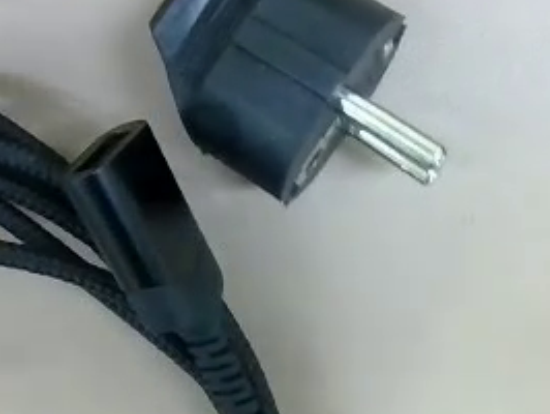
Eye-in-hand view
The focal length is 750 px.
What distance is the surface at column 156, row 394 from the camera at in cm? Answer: 15.5 cm.
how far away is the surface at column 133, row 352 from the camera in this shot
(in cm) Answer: 15.3 cm, roughly.
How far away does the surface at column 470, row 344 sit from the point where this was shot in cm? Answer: Estimated at 15.7 cm.
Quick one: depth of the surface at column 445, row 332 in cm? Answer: I'd say 15.6 cm.
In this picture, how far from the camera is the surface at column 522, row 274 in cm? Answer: Its depth is about 15.4 cm.
